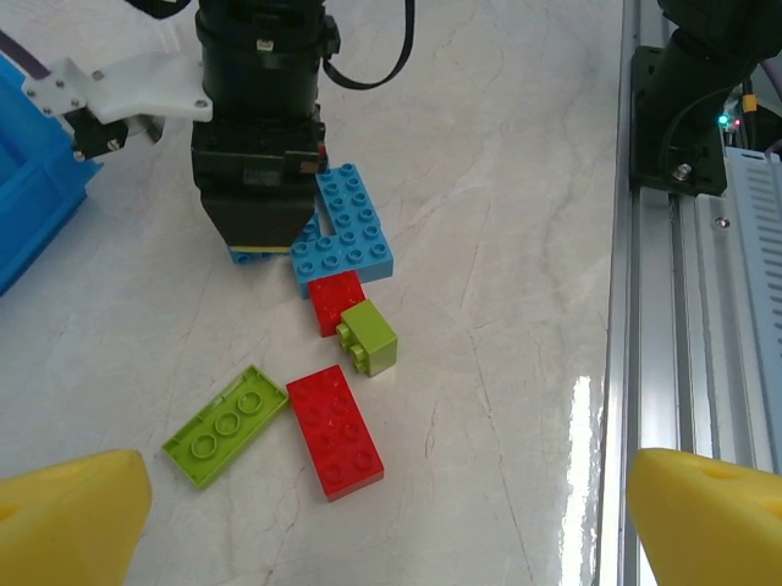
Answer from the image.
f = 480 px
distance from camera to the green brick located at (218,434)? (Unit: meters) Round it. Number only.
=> 0.26
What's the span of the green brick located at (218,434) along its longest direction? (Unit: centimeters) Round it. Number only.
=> 6
